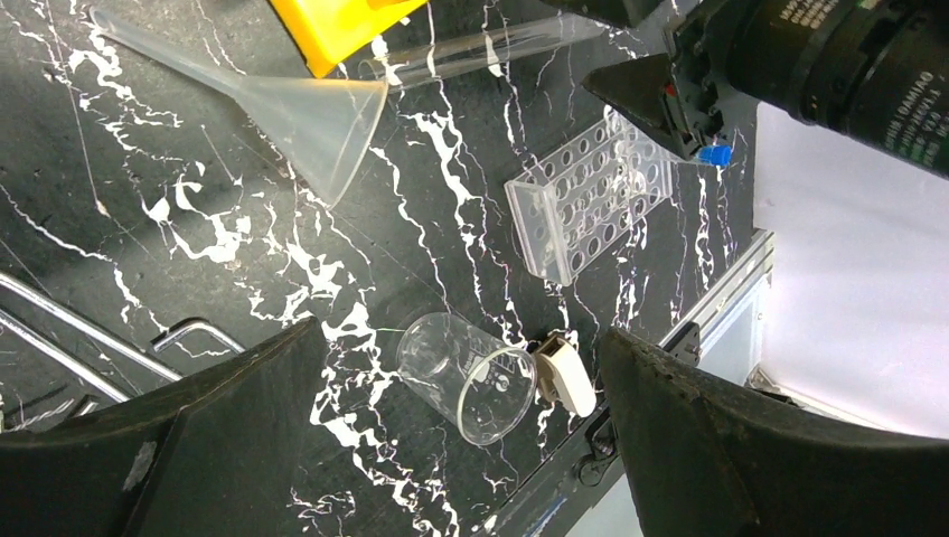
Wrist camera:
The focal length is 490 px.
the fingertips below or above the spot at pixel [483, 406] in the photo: Above
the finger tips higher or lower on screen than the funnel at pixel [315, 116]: Lower
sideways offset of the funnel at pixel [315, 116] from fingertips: Left: 7.0 cm
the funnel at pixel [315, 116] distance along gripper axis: 12.2 cm
